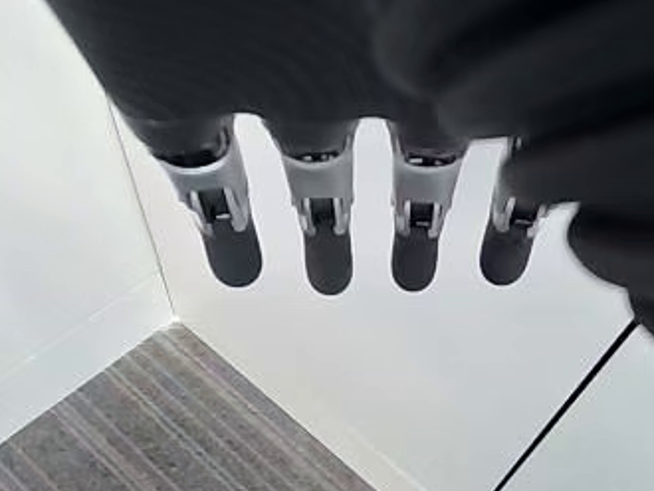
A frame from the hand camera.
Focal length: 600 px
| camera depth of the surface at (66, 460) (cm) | 65.6 |
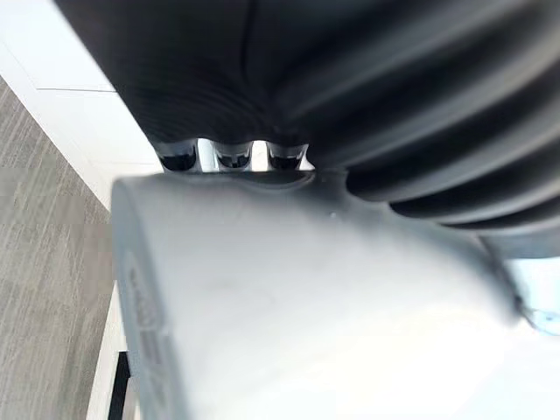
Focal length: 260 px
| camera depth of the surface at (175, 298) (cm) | 5.2 |
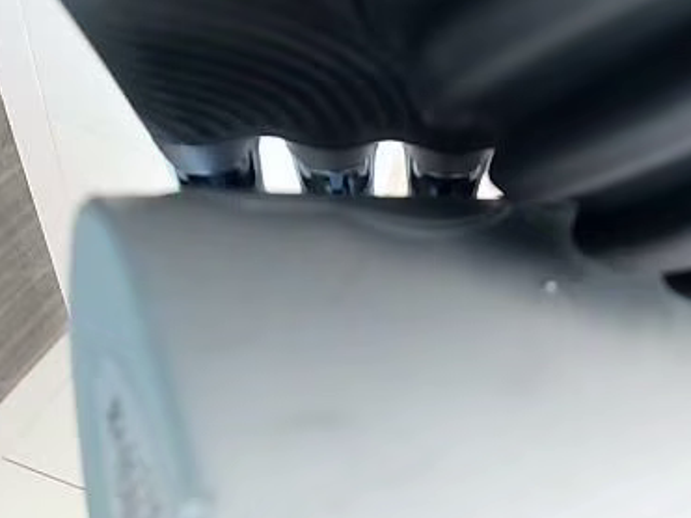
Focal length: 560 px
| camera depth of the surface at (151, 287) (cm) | 6.8 |
